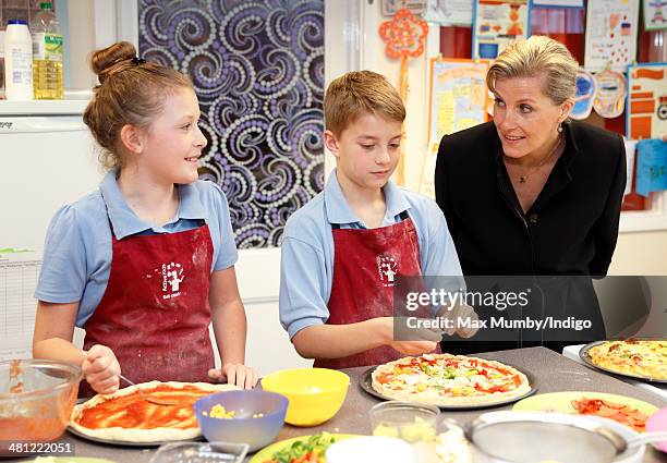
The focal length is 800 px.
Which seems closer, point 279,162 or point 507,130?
point 507,130

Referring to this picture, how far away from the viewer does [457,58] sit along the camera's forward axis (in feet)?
11.9

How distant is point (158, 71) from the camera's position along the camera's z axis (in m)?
1.92

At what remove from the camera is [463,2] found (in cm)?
360

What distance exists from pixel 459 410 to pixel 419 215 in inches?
26.5

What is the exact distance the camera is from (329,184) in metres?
2.04

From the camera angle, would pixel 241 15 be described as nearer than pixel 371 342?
No

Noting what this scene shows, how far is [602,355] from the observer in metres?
1.92

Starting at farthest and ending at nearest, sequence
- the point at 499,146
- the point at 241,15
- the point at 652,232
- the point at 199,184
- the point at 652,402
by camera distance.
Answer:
the point at 652,232 → the point at 241,15 → the point at 499,146 → the point at 199,184 → the point at 652,402

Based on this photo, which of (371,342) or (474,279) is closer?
(371,342)

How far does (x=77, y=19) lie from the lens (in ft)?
10.3

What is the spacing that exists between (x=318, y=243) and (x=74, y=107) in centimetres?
111

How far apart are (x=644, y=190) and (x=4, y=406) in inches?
139

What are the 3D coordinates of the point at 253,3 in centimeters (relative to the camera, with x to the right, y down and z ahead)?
(-34, -96, 338)

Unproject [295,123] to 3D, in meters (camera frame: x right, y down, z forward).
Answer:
(-0.17, -0.48, 3.53)

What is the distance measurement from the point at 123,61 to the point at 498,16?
2.19 metres

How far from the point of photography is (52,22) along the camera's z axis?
9.31 feet

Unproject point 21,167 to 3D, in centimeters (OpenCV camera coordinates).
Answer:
(-100, -21, 256)

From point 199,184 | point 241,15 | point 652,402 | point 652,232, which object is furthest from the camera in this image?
point 652,232

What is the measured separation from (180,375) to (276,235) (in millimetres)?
1735

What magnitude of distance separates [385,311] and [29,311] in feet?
4.10

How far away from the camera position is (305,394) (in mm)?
1436

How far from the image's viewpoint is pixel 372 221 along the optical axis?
204 cm
